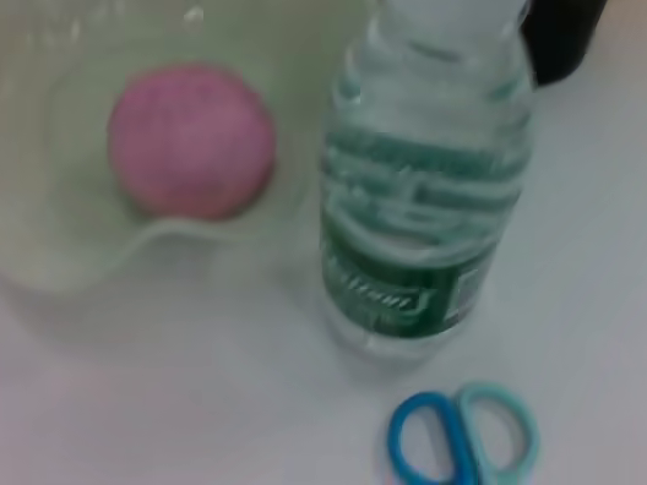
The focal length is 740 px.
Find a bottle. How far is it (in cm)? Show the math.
Position in the image: (428, 142)
Edge pixels: (327, 118), (528, 132)
Span in pixels = sqrt((528 - 327)**2 + (132 - 118)**2) = 201 px
Actual span ~ 5.4 cm
Distance = focal length * actual span / span in pixels = 740 * 5.4 / 201 = 19.9 cm
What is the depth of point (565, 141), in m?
0.350
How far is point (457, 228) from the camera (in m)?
0.205
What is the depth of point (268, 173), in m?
0.308
